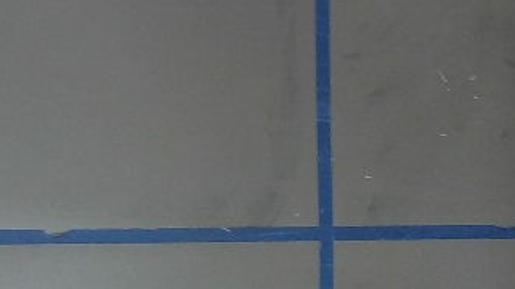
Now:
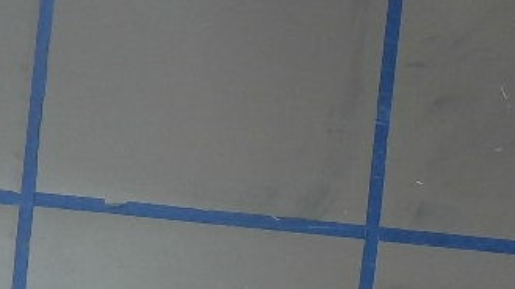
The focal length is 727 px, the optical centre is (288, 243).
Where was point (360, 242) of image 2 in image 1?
[316, 244]
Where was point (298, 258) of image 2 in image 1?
[253, 268]
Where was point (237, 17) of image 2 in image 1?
[161, 26]
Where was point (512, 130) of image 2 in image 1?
[455, 113]
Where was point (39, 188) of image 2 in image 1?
out of view
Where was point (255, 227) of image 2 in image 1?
[206, 241]
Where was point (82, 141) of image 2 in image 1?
[13, 172]
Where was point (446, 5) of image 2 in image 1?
out of view
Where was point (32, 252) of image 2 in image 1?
out of view
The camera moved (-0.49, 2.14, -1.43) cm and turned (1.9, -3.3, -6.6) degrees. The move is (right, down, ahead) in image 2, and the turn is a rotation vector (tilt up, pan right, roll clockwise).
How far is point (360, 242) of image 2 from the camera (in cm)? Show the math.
In image 1: (316, 244)
Lens distortion: small
Without the rotation = (316, 244) rotated by (-1.9, 3.3, 6.6) degrees = (356, 274)
Parallax in y = 274 - 242 = 32 px
Pixels from centre = 274 - 243 = 31 px
Depth = (focal length * move down - pixels from centre * move ahead) / parallax = (727 * 2.14 - 31 * (-1.43)) / 32 = (1555.78 - (-44.33)) / 32 = 1600.11 / 32 = 50.0 cm
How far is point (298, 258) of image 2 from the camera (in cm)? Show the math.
In image 1: (253, 268)
Lens distortion: small
Without the rotation = (253, 268) rotated by (-1.9, 3.3, 6.6) degrees = (291, 290)
Parallax in y = 290 - 258 = 32 px
Pixels from centre = 290 - 243 = 47 px
Depth = (focal length * move down - pixels from centre * move ahead) / parallax = (727 * 2.14 - 47 * (-1.43)) / 32 = (1555.78 - (-67.21)) / 32 = 1622.99 / 32 = 50.7 cm
